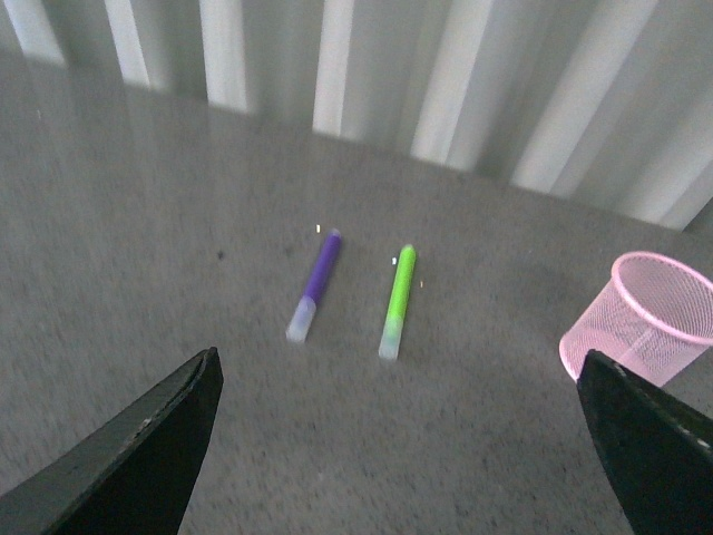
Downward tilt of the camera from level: 42 deg
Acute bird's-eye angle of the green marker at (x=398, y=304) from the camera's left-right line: 79 deg
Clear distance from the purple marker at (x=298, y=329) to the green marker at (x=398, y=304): 58 millimeters
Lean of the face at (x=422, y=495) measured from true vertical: 90 deg
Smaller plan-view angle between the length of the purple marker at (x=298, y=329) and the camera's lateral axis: 77 deg
